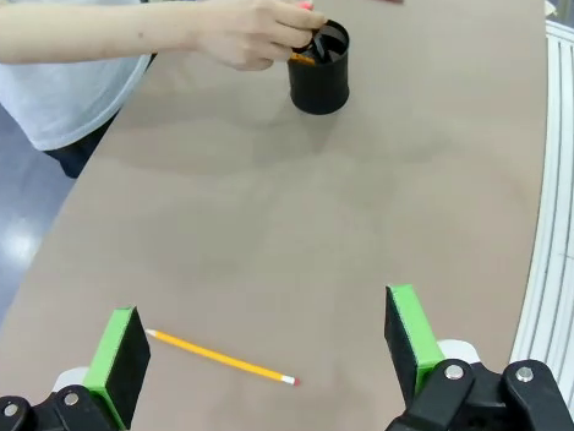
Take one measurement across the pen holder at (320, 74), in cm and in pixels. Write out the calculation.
Actual size: about 7.3 cm
Edges: (288, 67), (346, 68)
Size in the image = sqrt((346 - 288)^2 + (68 - 67)^2) = 58 px
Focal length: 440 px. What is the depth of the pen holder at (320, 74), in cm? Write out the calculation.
Distance from the camera = focal length * actual size / size in the image = 440 * 7.3 / 58 = 55.4 cm
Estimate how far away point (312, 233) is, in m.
0.518
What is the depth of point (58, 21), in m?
0.457
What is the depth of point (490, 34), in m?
0.615
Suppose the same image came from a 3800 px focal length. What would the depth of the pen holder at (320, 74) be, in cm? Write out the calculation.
Distance from the camera = focal length * actual size / size in the image = 3800 * 7.3 / 58 = 478.3 cm
